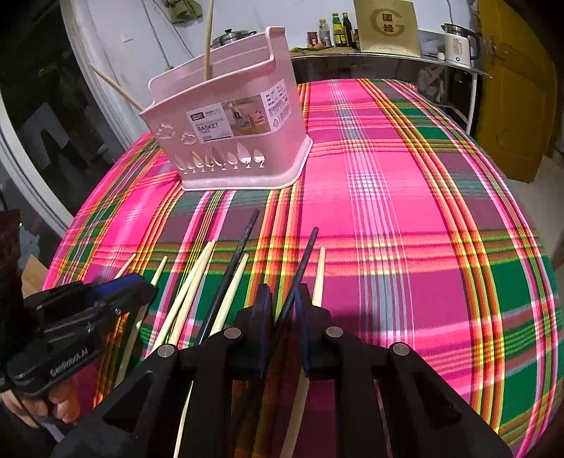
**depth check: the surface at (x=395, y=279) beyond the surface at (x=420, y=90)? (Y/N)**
N

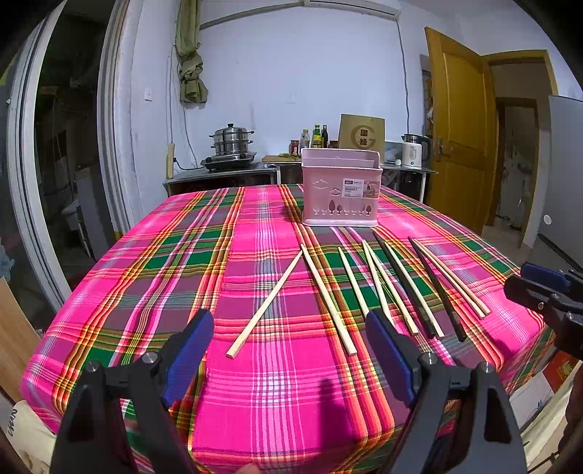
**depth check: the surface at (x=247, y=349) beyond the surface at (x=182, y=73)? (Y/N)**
N

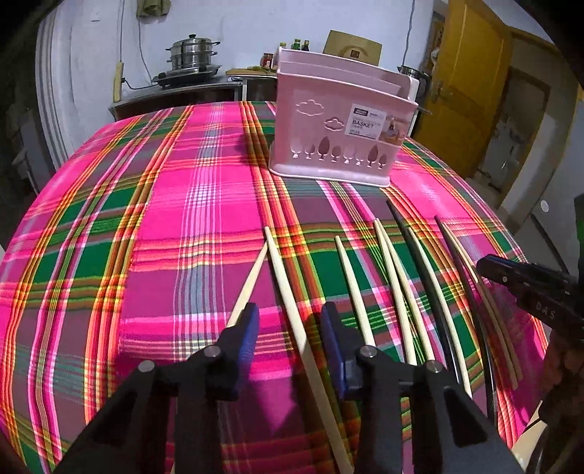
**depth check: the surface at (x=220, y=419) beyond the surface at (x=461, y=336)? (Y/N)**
N

